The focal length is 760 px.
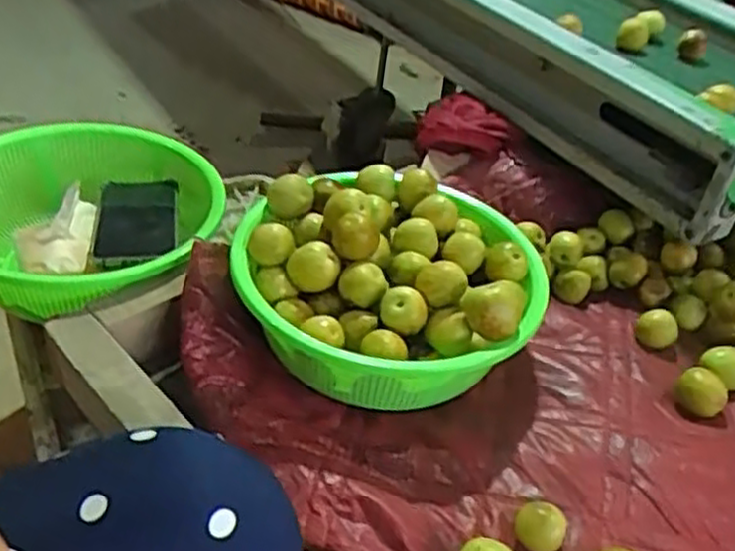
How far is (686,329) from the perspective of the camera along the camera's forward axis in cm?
73.9

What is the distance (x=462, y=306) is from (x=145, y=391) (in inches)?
10.09

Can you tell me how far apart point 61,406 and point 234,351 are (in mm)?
160

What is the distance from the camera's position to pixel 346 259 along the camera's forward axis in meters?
0.636

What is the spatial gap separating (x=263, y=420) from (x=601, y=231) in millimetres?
426

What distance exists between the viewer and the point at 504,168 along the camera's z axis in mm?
846

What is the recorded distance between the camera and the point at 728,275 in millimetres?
724

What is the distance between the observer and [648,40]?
89.9 centimetres

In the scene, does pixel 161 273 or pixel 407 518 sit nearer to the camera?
pixel 407 518

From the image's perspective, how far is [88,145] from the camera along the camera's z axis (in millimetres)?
819

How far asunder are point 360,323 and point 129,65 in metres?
1.429

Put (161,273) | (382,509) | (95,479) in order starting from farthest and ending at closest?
(161,273), (382,509), (95,479)

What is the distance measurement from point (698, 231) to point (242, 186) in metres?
0.531

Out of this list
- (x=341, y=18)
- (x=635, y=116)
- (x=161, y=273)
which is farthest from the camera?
(x=341, y=18)

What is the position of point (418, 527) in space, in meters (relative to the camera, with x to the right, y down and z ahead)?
(0.036, 0.178, 0.534)

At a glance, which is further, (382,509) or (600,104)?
(600,104)

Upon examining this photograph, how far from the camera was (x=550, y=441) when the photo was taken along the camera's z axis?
0.607 metres

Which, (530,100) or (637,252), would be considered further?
(530,100)

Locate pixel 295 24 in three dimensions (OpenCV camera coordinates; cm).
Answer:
(-19.6, -68.1, 206.4)

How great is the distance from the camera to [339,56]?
6.038 feet

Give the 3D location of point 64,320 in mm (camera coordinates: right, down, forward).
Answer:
(-250, 37, 634)

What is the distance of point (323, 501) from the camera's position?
1.757 feet

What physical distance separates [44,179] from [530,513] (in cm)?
62.7
